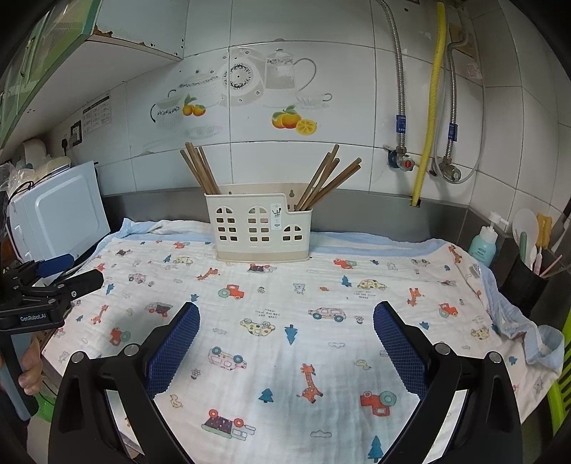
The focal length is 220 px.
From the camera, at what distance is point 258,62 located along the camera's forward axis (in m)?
0.365

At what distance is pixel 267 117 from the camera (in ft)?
1.416

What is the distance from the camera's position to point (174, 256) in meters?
0.452

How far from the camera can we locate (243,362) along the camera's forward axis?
246 mm

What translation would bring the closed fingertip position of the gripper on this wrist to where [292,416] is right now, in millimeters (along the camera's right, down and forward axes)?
(7, 151, 54)

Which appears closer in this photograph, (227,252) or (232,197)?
(232,197)

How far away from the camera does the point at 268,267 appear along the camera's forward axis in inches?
16.43

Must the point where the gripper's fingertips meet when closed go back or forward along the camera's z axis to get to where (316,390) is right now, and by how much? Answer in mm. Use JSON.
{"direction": "forward", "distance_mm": 82}

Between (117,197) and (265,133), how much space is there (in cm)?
51.0

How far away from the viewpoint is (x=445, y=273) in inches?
15.07

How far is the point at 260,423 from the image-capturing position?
6.88 inches

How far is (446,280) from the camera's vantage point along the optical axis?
1.196ft

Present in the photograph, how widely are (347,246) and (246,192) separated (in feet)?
0.830

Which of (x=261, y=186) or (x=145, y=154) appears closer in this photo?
(x=261, y=186)

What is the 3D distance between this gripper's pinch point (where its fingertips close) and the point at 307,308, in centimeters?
21.3

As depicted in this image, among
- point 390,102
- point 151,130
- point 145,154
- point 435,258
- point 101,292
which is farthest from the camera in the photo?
point 145,154

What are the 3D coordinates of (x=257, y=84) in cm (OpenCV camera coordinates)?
(-6.1, -35.2, 39.2)

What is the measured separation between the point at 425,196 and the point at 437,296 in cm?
27.4

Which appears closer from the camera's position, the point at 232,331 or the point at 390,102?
the point at 232,331

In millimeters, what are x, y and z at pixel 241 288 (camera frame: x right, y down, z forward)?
(-74, 79, 369)

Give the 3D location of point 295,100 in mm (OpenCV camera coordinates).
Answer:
(23, -310, 407)

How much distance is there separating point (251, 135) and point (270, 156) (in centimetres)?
6.9

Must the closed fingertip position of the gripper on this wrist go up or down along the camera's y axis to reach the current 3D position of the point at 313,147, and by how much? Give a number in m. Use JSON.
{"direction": "up", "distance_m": 0.250}

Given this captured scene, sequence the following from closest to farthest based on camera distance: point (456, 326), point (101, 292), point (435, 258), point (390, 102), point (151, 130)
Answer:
point (456, 326) → point (101, 292) → point (390, 102) → point (435, 258) → point (151, 130)

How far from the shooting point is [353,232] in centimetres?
51.8

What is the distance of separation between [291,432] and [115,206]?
753mm

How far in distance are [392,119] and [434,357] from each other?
50.2 cm
